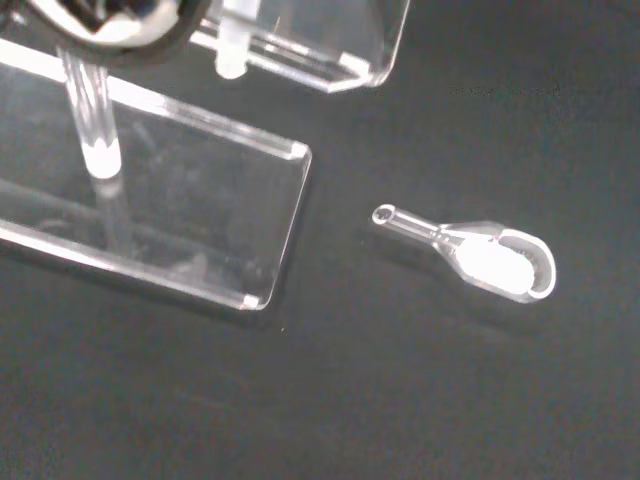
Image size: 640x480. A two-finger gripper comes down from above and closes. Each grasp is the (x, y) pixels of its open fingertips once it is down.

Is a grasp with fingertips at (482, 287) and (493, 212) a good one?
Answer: Yes

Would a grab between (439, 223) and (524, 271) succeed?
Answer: No

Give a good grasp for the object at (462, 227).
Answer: [[477, 210], [529, 314]]

